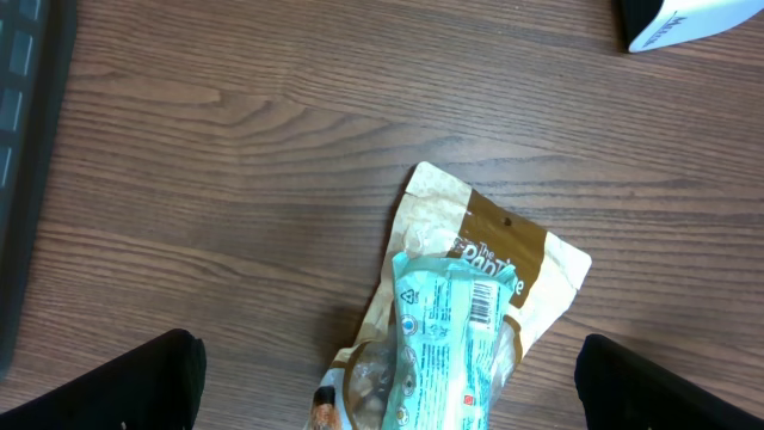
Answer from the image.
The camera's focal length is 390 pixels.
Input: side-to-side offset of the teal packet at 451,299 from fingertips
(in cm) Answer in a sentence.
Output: Laterally, the teal packet at 451,299 lies away from the gripper tips by 4.3 centimeters to the right.
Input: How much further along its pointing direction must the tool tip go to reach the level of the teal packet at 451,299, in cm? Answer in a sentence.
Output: The teal packet at 451,299 lies ahead of the gripper tips, along the gripper axis, by 12.5 centimeters.
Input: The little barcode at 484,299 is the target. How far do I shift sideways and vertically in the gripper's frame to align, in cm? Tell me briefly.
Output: It's 6.3 centimeters to the right and 8.1 centimeters down.
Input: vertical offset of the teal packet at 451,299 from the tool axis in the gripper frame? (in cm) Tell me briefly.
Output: You'd move 8.2 centimeters down.
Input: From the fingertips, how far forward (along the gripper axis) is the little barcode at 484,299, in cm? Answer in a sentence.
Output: Moving straight along its axis, the tool tip reaches the level of the little barcode at 484,299 after 12.5 centimeters.
